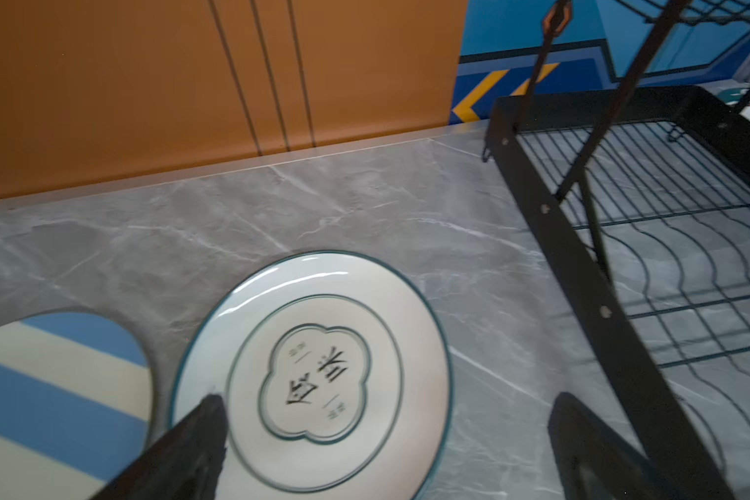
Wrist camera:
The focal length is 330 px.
Measured from the camera, the rack at pixel 711,250 is 0.346 meters away.
The lateral correction needed for the rack at pixel 711,250 is to the right.
